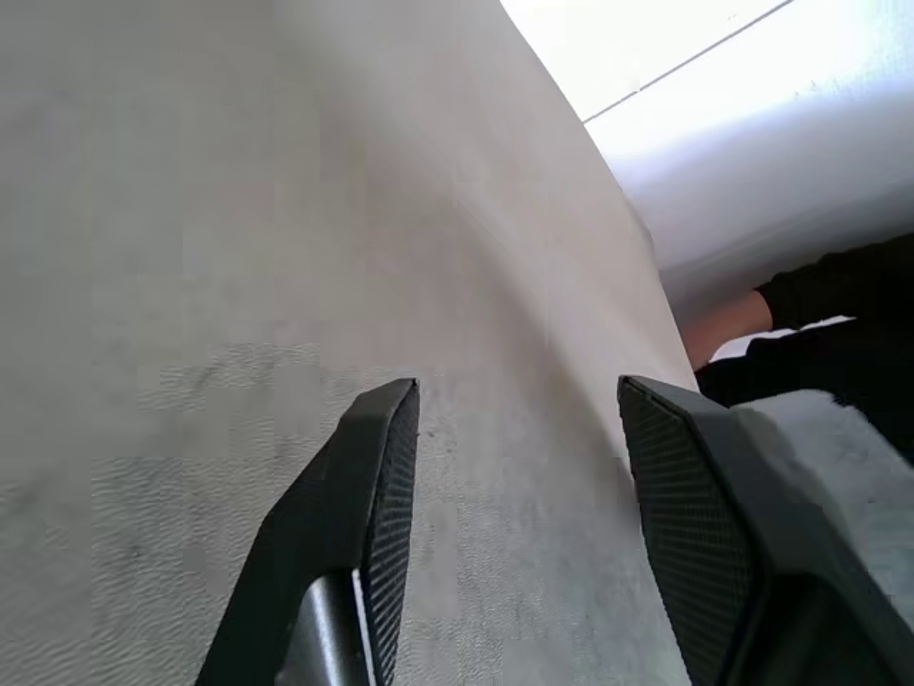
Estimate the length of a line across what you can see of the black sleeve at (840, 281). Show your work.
Actual size ≈ 9.4 cm
Endpoints: (833, 253), (849, 315)
Apparent size = √((849 − 833)² + (315 − 253)²) = 64 px
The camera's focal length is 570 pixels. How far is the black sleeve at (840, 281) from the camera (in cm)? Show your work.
Distance from the camera = focal length × actual size ÷ apparent size = 570 × 9.4 ÷ 64 = 83.7 cm
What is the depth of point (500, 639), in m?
0.16
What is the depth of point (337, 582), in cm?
6.1
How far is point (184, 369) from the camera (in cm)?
10.3
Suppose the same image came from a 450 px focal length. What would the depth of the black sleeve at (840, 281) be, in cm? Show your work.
Distance from the camera = focal length × actual size ÷ apparent size = 450 × 9.4 ÷ 64 = 66.1 cm
